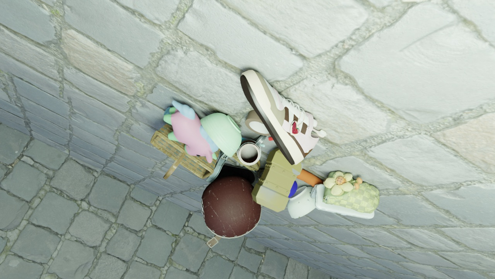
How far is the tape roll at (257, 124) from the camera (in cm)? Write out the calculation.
Opposite edges: (250, 110), (268, 136)
Physical size across the line of sight ≈ 9.0 cm
Apparent size = sqrt((268 - 250)^2 + (136 - 110)^2) = 32 px
Focal length ≈ 350 px
Depth = focal length * physical size / apparent size = 350 * 9.0 / 32 = 98.4 cm
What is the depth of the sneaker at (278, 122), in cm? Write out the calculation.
Opposite edges: (240, 76), (316, 143)
Physical size across the line of sight ≈ 25.2 cm
Apparent size = sqrt((316 - 240)^2 + (143 - 76)^2) = 101 px
Depth = focal length * physical size / apparent size = 350 * 25.2 / 101 = 87.3 cm
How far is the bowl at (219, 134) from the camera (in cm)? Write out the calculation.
Opposite edges: (207, 115), (236, 152)
Physical size across the line of sight ≈ 14.2 cm
Apparent size = sqrt((236 - 207)^2 + (152 - 115)^2) = 47 px
Depth = focal length * physical size / apparent size = 350 * 14.2 / 47 = 105.7 cm
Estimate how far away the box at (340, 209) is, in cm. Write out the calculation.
Opposite edges: (313, 187), (371, 218)
Physical size across the line of sight ≈ 23.1 cm
Apparent size = sqrt((371 - 313)^2 + (218 - 187)^2) = 66 px
Depth = focal length * physical size / apparent size = 350 * 23.1 / 66 = 122.5 cm
